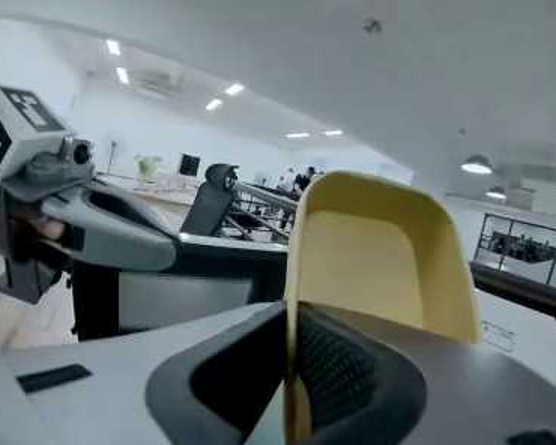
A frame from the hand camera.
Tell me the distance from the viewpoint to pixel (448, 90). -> Approximately 2.60 m
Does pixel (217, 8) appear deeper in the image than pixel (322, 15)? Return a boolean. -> False
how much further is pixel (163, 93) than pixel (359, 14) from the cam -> Approximately 3.45 m
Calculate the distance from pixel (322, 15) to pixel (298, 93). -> Approximately 1.09 m
